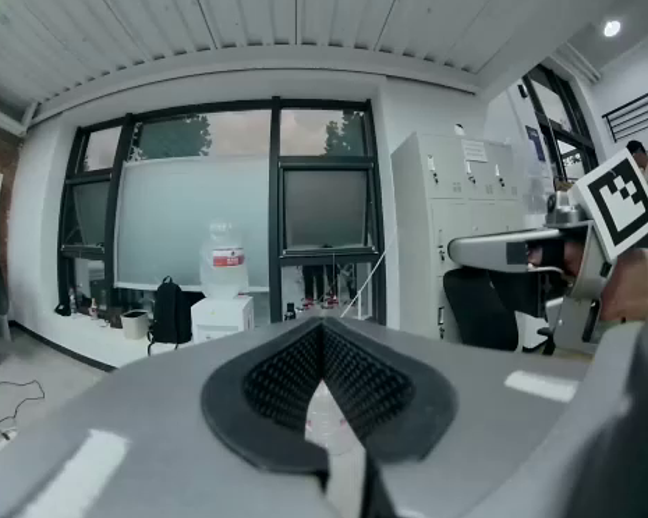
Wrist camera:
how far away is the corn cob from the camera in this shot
no corn cob visible

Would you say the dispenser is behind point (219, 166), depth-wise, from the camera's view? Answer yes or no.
no

